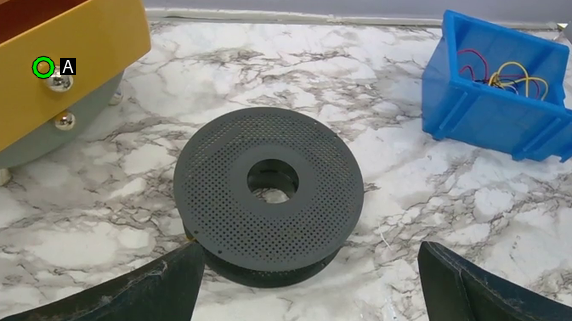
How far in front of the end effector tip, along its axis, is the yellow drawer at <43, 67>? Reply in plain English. About 19.9 cm along the axis.
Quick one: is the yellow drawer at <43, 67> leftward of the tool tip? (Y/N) Y
